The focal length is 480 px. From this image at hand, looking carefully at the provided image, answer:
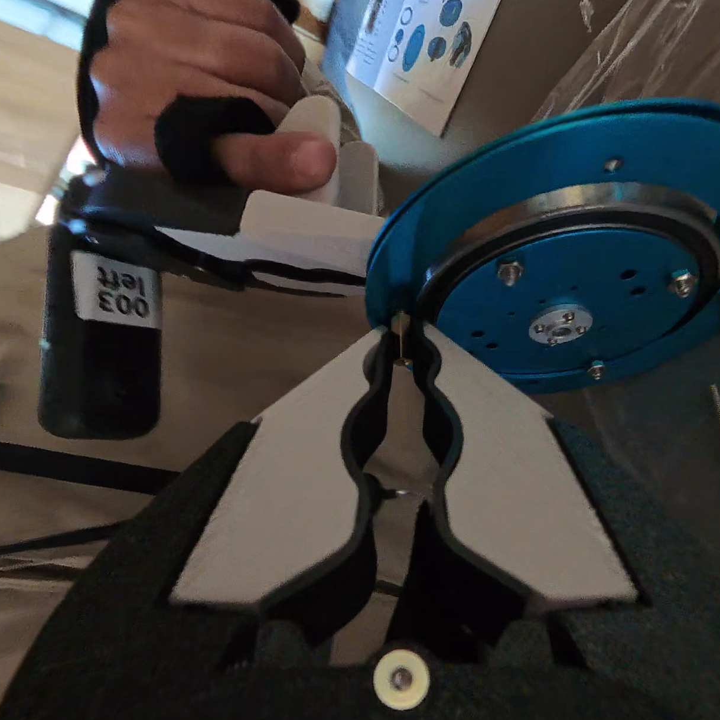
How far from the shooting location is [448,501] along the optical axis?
0.07m

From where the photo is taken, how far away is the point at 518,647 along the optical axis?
2.15 inches

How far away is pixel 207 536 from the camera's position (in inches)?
2.90

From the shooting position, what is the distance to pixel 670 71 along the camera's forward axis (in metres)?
0.19

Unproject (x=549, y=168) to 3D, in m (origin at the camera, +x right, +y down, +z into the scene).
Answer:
(0.043, -0.042, 0.103)

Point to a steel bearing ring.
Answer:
(546,218)

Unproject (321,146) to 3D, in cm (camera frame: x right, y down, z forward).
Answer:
(-1.0, -6.5, 15.1)

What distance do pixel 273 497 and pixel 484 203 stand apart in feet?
0.27

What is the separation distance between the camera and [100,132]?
0.627 ft

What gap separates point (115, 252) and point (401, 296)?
13.9 centimetres

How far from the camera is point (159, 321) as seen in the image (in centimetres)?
24.3

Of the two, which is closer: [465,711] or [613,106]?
[465,711]

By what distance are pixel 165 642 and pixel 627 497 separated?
70 mm

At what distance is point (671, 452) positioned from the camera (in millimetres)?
158

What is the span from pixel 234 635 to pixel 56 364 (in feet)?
0.60

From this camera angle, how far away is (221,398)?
32.9 centimetres

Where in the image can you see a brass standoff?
[400, 330]
